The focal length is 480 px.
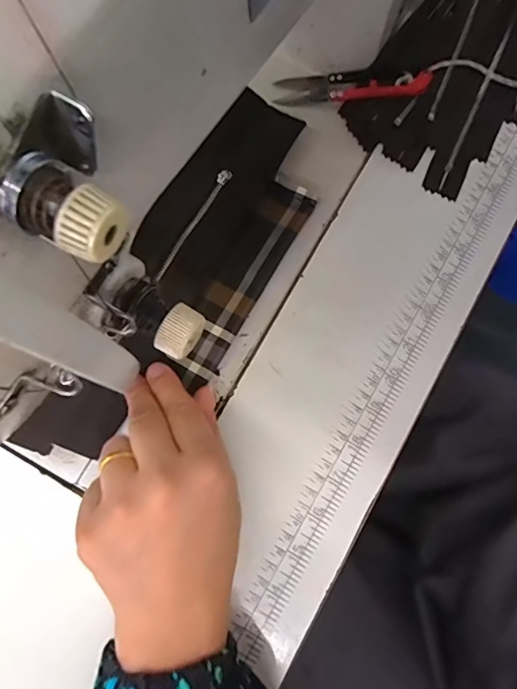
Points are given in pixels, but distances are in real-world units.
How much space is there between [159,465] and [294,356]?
0.123 meters

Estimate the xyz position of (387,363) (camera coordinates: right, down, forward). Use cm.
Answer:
(8.5, 1.3, 31.3)

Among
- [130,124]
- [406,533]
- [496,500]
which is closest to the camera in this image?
[130,124]

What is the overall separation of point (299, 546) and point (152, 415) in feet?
0.408

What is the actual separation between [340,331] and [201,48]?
0.678 feet

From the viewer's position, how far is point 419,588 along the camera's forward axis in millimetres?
392

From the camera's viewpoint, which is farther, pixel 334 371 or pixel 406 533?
pixel 406 533

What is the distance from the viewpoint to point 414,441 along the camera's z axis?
1.460ft

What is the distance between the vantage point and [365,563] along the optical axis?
1.287 ft

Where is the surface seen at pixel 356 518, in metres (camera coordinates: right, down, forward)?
(0.061, 0.108, 0.292)

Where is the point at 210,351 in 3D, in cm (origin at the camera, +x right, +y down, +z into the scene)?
(-3.1, 0.5, 30.5)

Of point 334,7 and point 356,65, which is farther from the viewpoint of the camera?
point 356,65

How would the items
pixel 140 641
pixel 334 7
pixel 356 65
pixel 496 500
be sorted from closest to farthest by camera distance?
pixel 140 641
pixel 334 7
pixel 356 65
pixel 496 500

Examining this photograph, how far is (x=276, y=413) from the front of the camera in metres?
0.304

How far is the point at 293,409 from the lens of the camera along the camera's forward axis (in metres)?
0.305

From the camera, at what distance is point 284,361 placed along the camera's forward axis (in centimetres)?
31.1

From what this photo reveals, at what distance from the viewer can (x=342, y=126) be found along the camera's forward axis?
1.102ft

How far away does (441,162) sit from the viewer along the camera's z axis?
336 millimetres

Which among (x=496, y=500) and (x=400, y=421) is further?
(x=496, y=500)

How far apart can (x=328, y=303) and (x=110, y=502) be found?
184 mm

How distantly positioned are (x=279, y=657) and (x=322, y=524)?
79 millimetres

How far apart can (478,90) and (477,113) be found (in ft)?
0.051

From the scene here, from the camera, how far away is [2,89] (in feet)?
0.324
